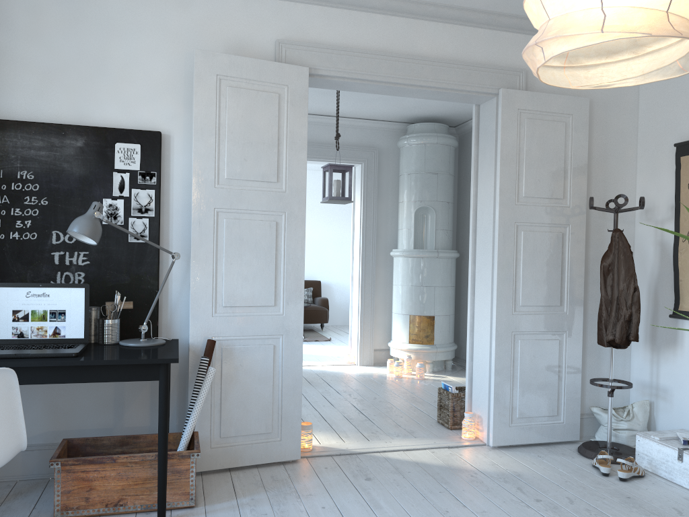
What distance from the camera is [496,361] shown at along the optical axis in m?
3.89

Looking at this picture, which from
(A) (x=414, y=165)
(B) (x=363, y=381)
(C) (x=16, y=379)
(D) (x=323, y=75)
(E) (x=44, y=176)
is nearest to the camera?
(C) (x=16, y=379)

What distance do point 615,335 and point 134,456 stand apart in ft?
9.36

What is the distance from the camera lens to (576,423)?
4.06 meters

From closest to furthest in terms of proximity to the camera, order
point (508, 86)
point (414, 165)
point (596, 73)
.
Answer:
point (596, 73) < point (508, 86) < point (414, 165)

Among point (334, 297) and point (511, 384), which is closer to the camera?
point (511, 384)

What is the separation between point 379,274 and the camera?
695 cm

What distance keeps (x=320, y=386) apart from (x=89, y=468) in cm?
312

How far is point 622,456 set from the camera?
12.1 feet

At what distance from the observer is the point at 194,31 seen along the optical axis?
3414 millimetres

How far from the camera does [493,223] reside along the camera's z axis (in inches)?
156

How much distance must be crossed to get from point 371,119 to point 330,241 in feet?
14.2

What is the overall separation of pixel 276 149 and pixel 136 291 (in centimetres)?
112

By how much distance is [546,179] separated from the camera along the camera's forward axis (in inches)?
156

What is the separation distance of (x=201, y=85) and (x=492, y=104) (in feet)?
6.29

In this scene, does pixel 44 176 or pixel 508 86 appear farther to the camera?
pixel 508 86

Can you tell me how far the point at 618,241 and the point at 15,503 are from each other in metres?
3.66

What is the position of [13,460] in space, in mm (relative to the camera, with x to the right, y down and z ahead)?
(-1775, 1025, 3196)

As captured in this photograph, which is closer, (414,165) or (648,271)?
(648,271)

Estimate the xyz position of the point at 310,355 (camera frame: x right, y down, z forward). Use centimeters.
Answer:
(-43, 108, 750)

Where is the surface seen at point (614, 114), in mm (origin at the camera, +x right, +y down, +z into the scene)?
(1898, -1086, 4191)

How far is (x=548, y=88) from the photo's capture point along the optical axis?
13.3ft

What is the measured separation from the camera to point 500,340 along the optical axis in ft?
12.8
